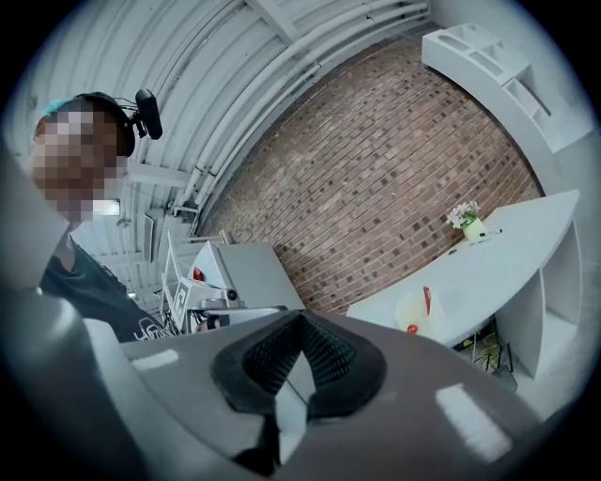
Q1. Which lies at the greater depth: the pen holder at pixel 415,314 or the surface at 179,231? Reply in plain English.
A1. Given the pen holder at pixel 415,314 and the surface at 179,231, the farther one from the lens is the surface at 179,231.

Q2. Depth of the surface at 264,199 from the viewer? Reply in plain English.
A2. The surface at 264,199 is at a depth of 127.7 centimeters.

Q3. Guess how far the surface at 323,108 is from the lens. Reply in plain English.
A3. Along the camera's viewing axis, the surface at 323,108 is 94.3 centimeters out.

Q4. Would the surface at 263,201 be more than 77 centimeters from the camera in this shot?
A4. Yes.

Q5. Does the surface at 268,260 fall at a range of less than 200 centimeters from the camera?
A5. Yes.

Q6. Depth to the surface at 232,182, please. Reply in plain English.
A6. The depth of the surface at 232,182 is 151.9 centimeters.

